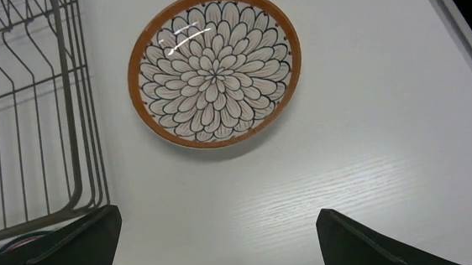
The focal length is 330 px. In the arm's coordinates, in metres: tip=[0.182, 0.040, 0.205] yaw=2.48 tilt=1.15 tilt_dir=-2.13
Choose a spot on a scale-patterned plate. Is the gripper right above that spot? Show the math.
Scale-patterned plate: at (217, 61)
Spot straight below the gripper: (264, 246)
Gap right in the picture ≈ -0.047 m
Gap up in the picture ≈ 0.225 m
Picture right, in the arm's axes = (cos(yaw), sin(yaw)) = (cos(2.48), sin(2.48)) = (-0.789, 0.614)
Picture up, in the arm's axes = (-sin(yaw), cos(yaw)) = (-0.614, -0.789)
Move = gap right · picture right + gap up · picture up = -0.047 · (-0.789, 0.614) + 0.225 · (-0.614, -0.789) = (-0.101, -0.206) m
New position = tip + move = (0.182, 0.040) + (-0.101, -0.206) = (0.081, -0.166) m
Length of the move = √((-0.101)² + (-0.206)²) = 0.229 m
Lined up (within 0.02 m)? 0.229 ≥ 0.02, so no
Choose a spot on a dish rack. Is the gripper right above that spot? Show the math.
Dish rack: at (26, 173)
Spot straight below the gripper: (264, 246)
Gap right in the picture ≈ -0.299 m
Gap up in the picture ≈ 0.098 m
Picture right, in the arm's axes = (cos(yaw), sin(yaw)) = (cos(2.48), sin(2.48)) = (-0.789, 0.614)
Picture up, in the arm's axes = (-sin(yaw), cos(yaw)) = (-0.614, -0.789)
Move = gap right · picture right + gap up · picture up = -0.299 · (-0.789, 0.614) + 0.098 · (-0.614, -0.789) = (0.176, -0.261) m
New position = tip + move = (0.182, 0.040) + (0.176, -0.261) = (0.358, -0.221) m
Length of the move = √(0.176² + (-0.261)²) = 0.315 m
Lined up (within 0.02 m)? 0.315 ≥ 0.02, so no
